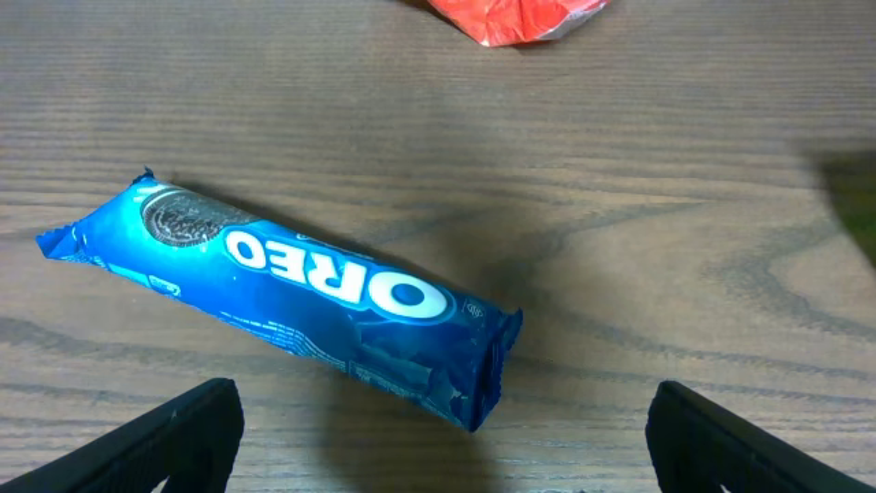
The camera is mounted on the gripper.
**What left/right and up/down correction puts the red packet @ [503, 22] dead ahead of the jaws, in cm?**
right by 3.4 cm, then up by 7.6 cm

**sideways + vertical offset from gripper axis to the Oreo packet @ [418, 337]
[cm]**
left by 0.7 cm, then down by 2.6 cm

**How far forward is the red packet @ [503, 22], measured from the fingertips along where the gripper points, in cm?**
roughly 19.6 cm

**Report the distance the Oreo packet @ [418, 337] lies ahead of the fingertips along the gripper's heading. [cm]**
roughly 5.7 cm

